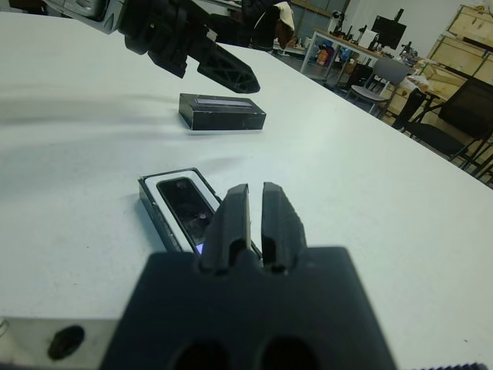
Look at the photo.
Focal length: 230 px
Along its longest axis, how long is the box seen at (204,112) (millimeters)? 122 mm
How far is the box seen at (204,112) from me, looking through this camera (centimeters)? 29.1 cm
